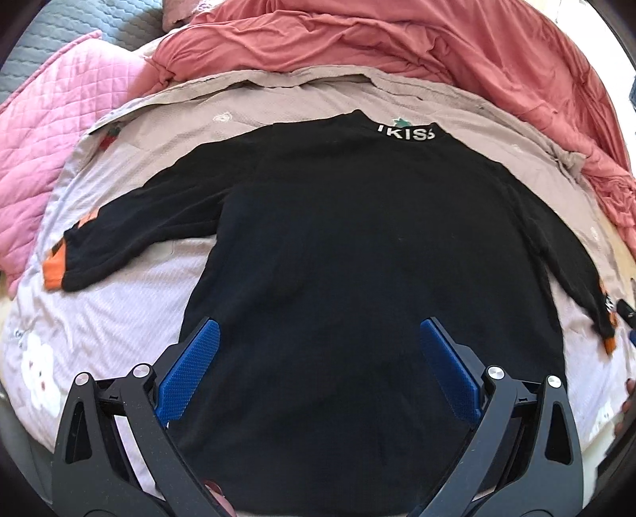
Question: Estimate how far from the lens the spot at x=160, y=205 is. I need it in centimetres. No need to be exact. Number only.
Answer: 24

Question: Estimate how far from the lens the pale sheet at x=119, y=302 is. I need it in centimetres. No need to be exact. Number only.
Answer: 19

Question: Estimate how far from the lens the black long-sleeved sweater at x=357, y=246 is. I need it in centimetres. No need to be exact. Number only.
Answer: 22

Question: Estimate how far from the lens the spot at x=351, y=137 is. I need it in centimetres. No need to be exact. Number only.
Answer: 29

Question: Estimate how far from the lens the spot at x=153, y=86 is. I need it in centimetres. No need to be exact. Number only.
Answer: 42

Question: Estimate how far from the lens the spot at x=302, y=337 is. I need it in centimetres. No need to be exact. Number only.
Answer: 18

